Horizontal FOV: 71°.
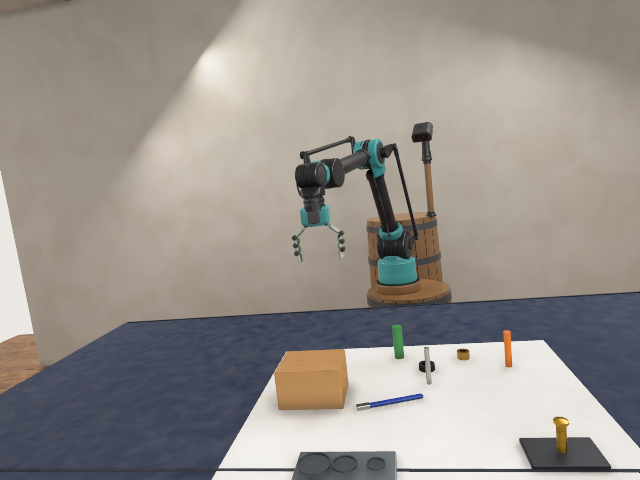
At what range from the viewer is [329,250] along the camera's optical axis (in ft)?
10.387

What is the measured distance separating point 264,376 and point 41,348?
3276 millimetres

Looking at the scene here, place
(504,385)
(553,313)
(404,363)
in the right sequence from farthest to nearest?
(553,313) → (404,363) → (504,385)

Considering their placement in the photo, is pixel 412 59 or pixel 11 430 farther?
pixel 412 59

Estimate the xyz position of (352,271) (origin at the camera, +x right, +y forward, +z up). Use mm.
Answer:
(229, 3163, -222)

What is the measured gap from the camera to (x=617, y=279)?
2.897 metres

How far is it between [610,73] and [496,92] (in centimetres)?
66.1

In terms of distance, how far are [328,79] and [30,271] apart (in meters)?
2.763

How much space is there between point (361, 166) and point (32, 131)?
2.933 m

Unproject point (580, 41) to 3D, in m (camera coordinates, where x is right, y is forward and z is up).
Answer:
(1.579, 2.726, 1.203)

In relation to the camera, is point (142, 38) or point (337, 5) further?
point (142, 38)

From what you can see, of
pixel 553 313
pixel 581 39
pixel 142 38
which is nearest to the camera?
pixel 553 313

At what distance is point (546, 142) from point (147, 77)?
8.949 ft

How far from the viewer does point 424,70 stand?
9.478 ft

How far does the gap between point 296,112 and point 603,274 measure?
89.60 inches

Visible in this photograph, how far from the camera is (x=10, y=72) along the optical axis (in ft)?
10.966

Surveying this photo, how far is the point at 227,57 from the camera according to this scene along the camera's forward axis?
3074 millimetres

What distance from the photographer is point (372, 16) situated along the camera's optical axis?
288.9 centimetres

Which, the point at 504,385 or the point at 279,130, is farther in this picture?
the point at 279,130

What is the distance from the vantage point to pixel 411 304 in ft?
5.972

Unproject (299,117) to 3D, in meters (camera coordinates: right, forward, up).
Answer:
(-0.139, 3.059, 0.833)

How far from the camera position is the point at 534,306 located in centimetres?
154.7

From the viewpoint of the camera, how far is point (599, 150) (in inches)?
110.22
